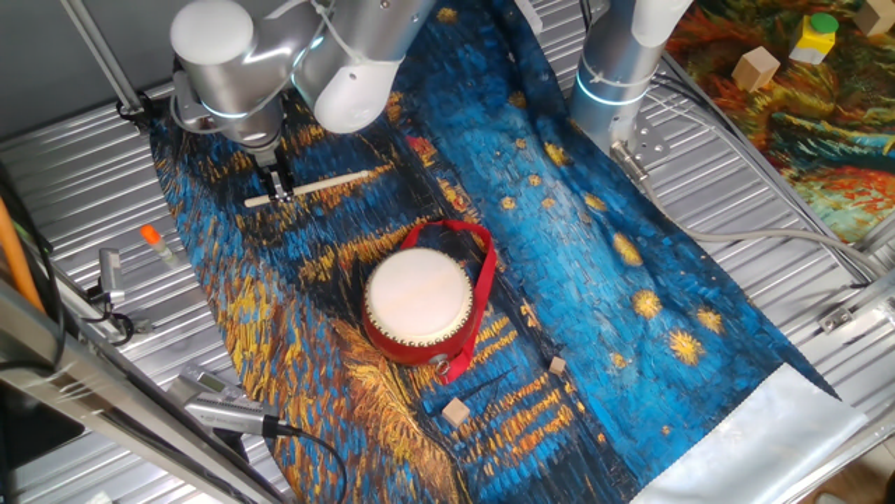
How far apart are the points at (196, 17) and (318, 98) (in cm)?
15.7
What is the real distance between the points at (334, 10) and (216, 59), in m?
0.166
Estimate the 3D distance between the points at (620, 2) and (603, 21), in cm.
6.7
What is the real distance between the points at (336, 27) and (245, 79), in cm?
14.2
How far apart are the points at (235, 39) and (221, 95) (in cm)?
9.4
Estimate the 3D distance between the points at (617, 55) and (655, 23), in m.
0.086
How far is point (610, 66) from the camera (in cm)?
101.8
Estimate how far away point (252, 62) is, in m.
0.774
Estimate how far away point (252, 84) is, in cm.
81.1
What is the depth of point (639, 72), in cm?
102.0
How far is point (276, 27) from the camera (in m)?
0.771
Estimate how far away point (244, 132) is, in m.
0.892
